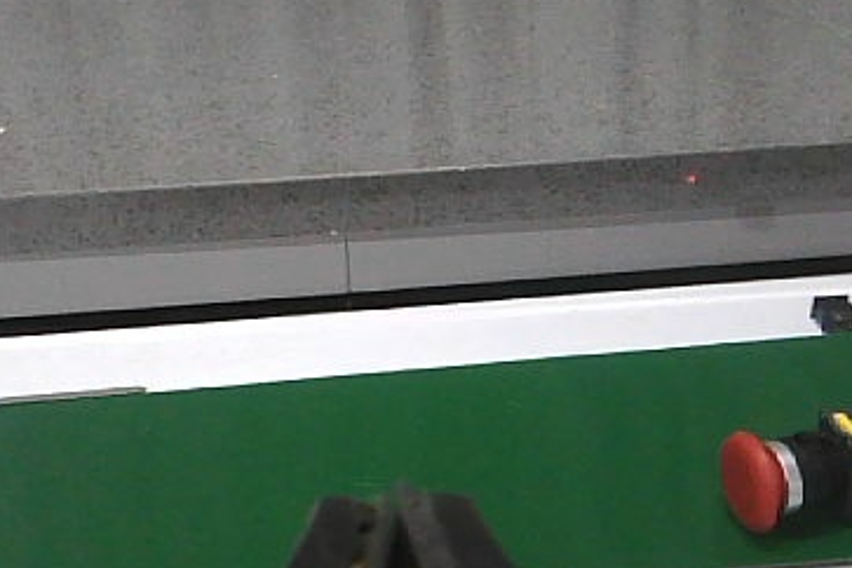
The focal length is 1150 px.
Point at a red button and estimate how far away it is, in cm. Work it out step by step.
Pixel: (752, 470)
Opposite edges: (754, 435), (754, 531)
Apparent span = 531 - 435 = 96 px
Physical span: about 3.6 cm
Distance from the camera = focal length * physical span / apparent span = 1150 * 3.6 / 96 = 43.1 cm
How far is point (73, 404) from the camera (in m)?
0.541
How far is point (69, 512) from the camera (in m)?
0.474
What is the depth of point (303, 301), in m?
0.744
